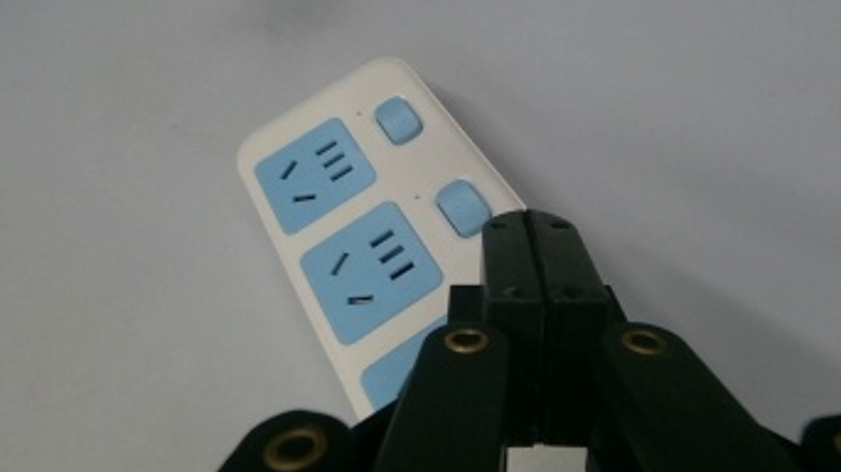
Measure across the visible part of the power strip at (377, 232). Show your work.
True size ≈ 6.9 cm
Endpoints: (293, 284), (490, 164)
Apparent size = sqrt((490 - 293)^2 + (284 - 164)^2) = 231 px
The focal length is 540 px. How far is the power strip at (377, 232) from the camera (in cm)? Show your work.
Depth = focal length * true size / apparent size = 540 * 6.9 / 231 = 16.1 cm
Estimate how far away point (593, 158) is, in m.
0.19
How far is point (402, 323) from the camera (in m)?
0.15
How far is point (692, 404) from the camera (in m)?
0.06
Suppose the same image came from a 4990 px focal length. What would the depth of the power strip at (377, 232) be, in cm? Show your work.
Depth = focal length * true size / apparent size = 4990 * 6.9 / 231 = 149.1 cm
